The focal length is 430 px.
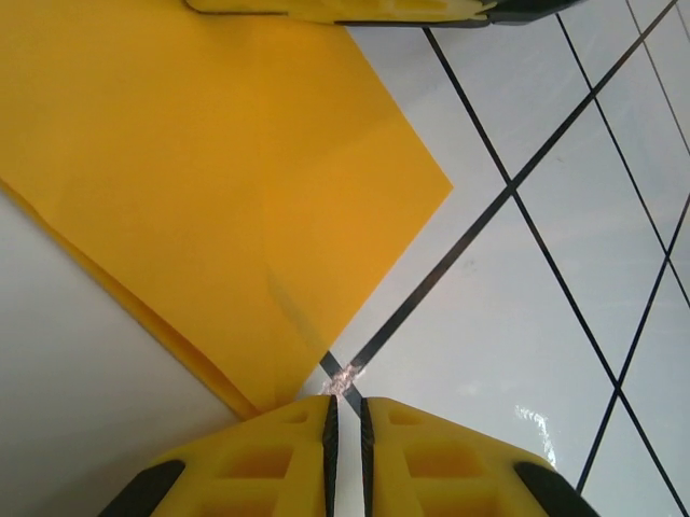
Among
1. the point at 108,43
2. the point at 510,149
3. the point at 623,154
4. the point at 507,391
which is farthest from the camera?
the point at 623,154

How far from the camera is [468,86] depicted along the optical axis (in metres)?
0.152

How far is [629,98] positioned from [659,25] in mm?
99

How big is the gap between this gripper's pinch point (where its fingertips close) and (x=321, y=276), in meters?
0.033

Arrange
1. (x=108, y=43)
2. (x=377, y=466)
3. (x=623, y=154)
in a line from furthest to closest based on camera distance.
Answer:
(x=623, y=154) → (x=108, y=43) → (x=377, y=466)

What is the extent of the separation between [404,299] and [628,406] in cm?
13.4

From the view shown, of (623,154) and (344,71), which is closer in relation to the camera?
(344,71)

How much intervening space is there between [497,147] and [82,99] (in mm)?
131

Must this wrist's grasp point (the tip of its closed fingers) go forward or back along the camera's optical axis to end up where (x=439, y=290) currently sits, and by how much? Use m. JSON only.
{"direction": "forward", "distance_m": 0.034}

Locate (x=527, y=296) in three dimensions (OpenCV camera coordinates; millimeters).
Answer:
(66, 13, 153)

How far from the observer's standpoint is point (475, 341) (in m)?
0.133

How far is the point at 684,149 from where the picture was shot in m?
0.278

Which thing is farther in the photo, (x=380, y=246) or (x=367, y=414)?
(x=380, y=246)

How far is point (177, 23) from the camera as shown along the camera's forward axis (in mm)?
93

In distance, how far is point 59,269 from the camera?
7.4 centimetres

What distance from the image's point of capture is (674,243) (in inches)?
9.54

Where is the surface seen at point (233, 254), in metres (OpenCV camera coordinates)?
(-0.024, -0.001, 0.093)

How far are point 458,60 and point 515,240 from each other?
68 millimetres

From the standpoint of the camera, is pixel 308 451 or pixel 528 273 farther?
pixel 528 273

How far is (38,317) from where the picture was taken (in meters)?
0.072

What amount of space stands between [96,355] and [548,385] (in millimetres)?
143

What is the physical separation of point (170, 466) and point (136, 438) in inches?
0.78

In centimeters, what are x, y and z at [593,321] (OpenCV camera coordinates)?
(10.4, 2.5, 17.6)

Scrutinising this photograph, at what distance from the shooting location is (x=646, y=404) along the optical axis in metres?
0.192

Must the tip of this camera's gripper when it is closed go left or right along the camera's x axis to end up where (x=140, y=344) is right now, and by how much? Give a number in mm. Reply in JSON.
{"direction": "left", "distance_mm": 40}

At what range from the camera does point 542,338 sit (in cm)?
15.4

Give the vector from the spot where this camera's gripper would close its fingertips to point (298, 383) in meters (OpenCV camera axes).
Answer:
(-0.012, -0.006, 0.003)
